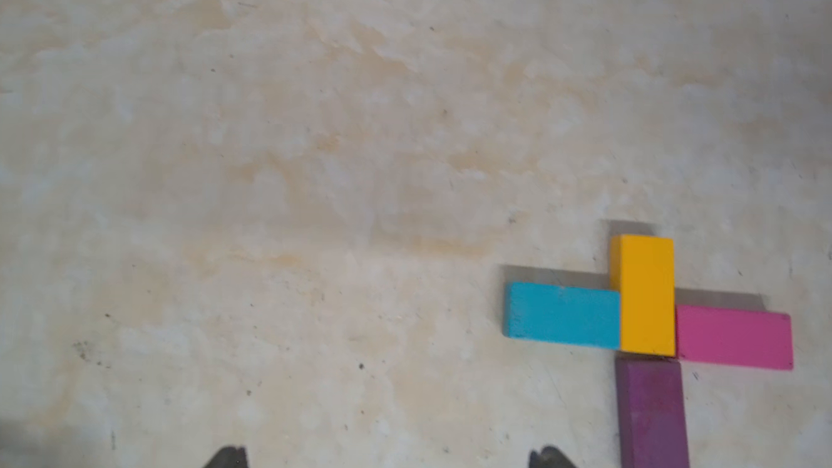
the orange block seen at (640,255) forward distance from tips along the gripper's axis (inches)	5.4
the dark purple rectangular block seen at (652,422) forward distance from tips along the gripper's axis (inches)	3.5
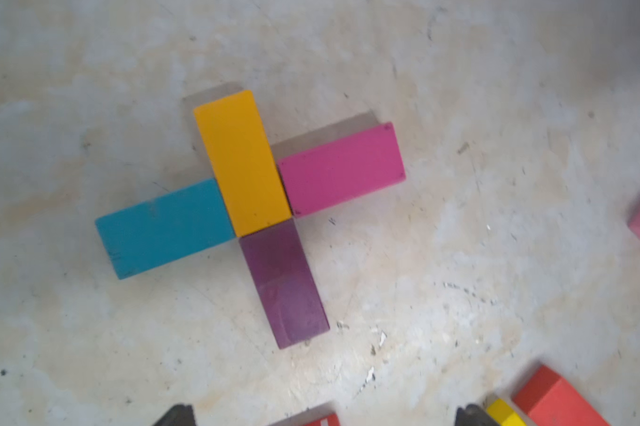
the teal block seen at (175,225) forward distance from tips along the gripper's axis (inches)	2.9
the dark purple rectangular block seen at (272,248) forward distance from tips along the gripper's axis (inches)	2.9
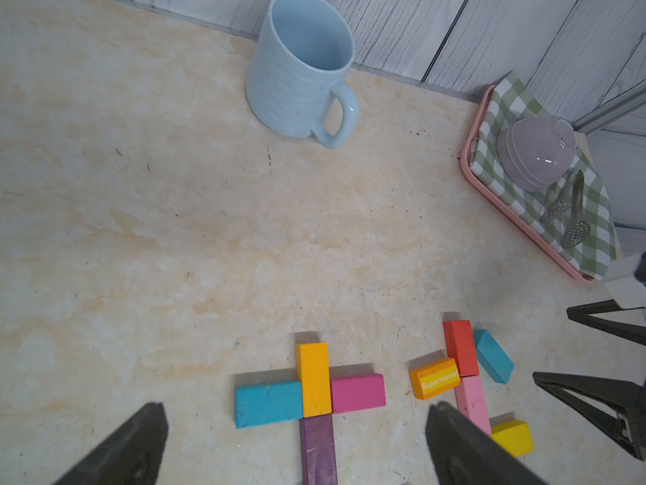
the yellow block seen at (313,367) forward distance from tips along the gripper's axis (inches)	4.8
the pink block seen at (356,391) forward distance from tips along the gripper's axis (inches)	4.6
